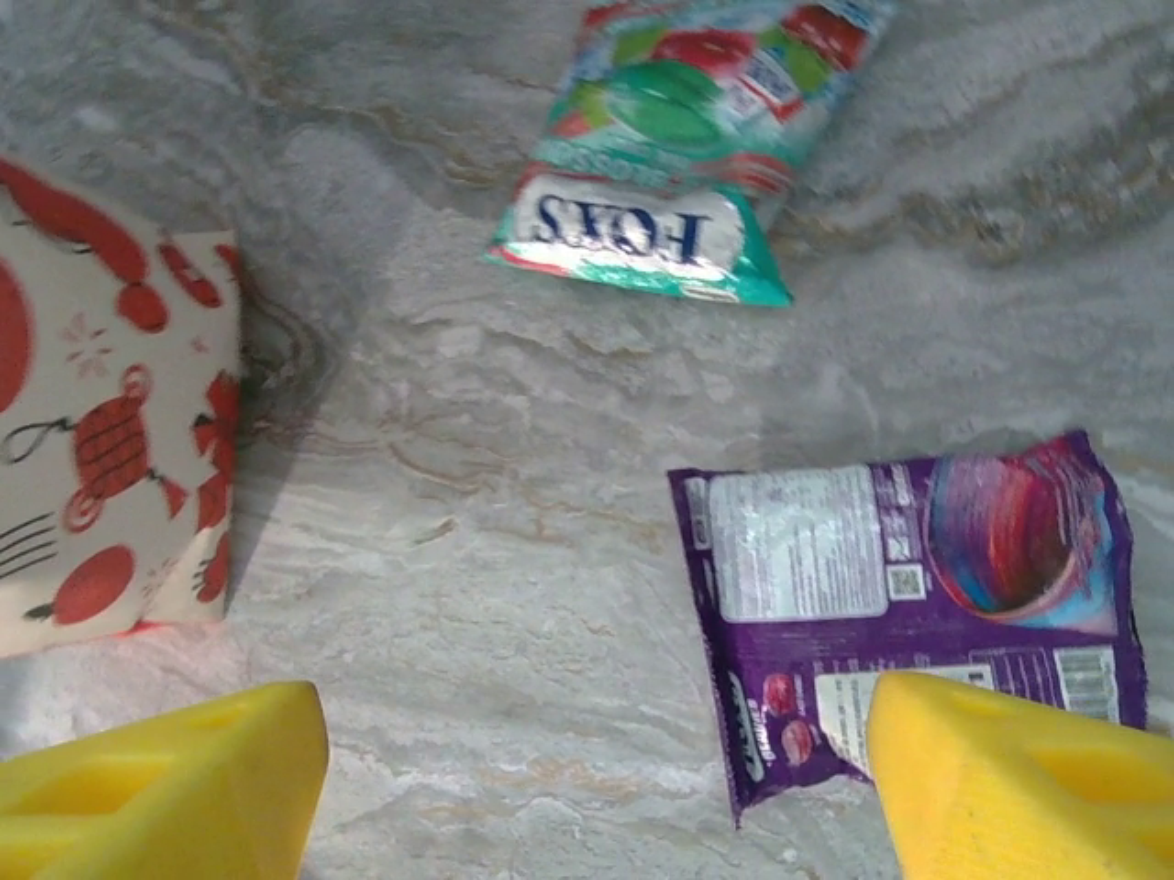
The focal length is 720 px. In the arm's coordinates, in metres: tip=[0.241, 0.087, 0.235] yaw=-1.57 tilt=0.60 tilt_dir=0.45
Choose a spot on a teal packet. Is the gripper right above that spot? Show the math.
Teal packet: at (690, 109)
Where the gripper would land: (736, 575)
Gap right in the image ≈ -0.010 m
Gap up in the image ≈ 0.180 m
Image right, in the arm's axes = (cos(yaw), sin(yaw)) = (cos(-1.57), sin(-1.57)) = (0.001, -1.000)
Image up, in the arm's axes = (-sin(yaw), cos(yaw)) = (1.000, 0.001)
Move = gap right × image right + gap up × image up = -0.010 × (0.001, -1.000) + 0.180 × (1.000, 0.001) = (0.180, 0.010) m
New position = tip + move = (0.241, 0.087) + (0.180, 0.010) = (0.421, 0.097) m
Distance to move = √(0.180² + 0.010²) = 0.180 m
Lined up (within 0.02 m)? 0.180 ≥ 0.02, so no
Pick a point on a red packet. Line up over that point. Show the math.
Red packet: at (120, 310)
Where the gripper would land: (736, 575)
Gap right in the image ≈ -0.214 m
Gap up in the image ≈ 0.103 m
Image right, in the arm's axes = (cos(yaw), sin(yaw)) = (cos(-1.57), sin(-1.57)) = (0.001, -1.000)
Image up, in the arm's axes = (-sin(yaw), cos(yaw)) = (1.000, 0.001)
Move = gap right × image right + gap up × image up = -0.214 × (0.001, -1.000) + 0.103 × (1.000, 0.001) = (0.103, 0.214) m
New position = tip + move = (0.241, 0.087) + (0.103, 0.214) = (0.344, 0.301) m
Distance to move = √(0.103² + 0.214²) = 0.237 m
Lined up already (within 0.02 m)? 0.237 ≥ 0.02, so no
